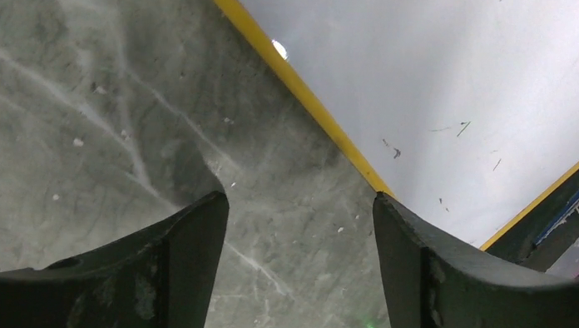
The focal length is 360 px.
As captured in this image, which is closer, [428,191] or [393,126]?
[393,126]

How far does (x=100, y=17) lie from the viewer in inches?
4.23

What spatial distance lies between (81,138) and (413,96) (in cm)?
13.3

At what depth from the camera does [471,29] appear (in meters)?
0.151

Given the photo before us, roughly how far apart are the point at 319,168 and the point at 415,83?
58 millimetres

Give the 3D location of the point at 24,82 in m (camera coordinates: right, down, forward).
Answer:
(-0.078, -0.024, 0.110)

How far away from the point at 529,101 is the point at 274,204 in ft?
0.498

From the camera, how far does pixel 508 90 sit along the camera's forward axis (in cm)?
17.8

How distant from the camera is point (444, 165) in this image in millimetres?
191

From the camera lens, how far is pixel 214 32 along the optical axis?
0.393 feet

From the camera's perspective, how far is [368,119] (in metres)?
0.159

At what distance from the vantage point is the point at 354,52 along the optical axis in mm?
140

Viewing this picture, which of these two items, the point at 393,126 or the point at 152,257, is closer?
the point at 152,257

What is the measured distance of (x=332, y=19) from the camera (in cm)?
13.0

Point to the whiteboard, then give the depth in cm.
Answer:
(460, 61), 15.8 cm

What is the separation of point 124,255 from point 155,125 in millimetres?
58

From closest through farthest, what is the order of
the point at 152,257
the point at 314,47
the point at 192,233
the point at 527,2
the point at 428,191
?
the point at 152,257 < the point at 192,233 < the point at 314,47 < the point at 527,2 < the point at 428,191

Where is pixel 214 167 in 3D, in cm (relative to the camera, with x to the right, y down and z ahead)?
(-3.0, 0.1, 14.6)
